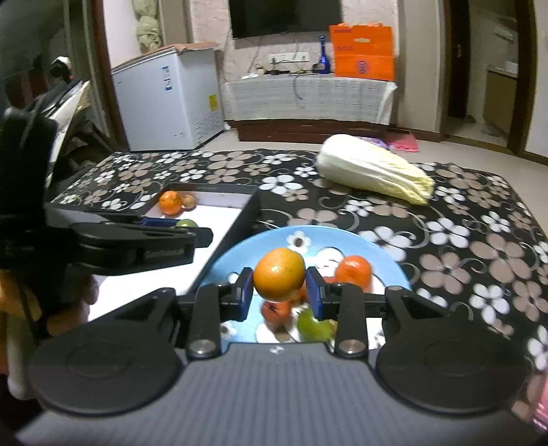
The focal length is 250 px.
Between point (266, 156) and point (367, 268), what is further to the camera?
point (266, 156)

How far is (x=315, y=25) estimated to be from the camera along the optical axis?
1608mm

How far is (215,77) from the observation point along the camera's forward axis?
79.30 inches

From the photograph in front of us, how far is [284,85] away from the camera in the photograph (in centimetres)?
163.5

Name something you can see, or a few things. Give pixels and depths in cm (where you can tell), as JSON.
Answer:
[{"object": "orange box", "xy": [362, 57], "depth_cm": 136.7}, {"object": "napa cabbage", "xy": [373, 168], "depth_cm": 38.0}, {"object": "green fruit", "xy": [313, 325]}, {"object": "flowered tablecloth", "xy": [480, 247], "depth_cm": 27.8}]

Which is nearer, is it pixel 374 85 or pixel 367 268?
pixel 367 268

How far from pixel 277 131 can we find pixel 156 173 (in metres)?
1.43

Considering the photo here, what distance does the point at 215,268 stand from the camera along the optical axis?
0.26 metres

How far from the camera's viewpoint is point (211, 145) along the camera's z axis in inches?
80.23

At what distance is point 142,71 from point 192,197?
1.88m

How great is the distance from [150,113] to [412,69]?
7.127 ft

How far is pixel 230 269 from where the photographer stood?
0.891 ft

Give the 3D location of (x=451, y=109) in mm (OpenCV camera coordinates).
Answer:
(2158, -1262, 2442)

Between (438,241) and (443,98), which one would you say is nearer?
(438,241)

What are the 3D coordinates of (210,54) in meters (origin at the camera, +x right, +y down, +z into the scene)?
(-0.591, -1.359, 1.854)

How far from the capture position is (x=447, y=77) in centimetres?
149.8

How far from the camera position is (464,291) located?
22.9 cm

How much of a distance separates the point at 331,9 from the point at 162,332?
2203mm
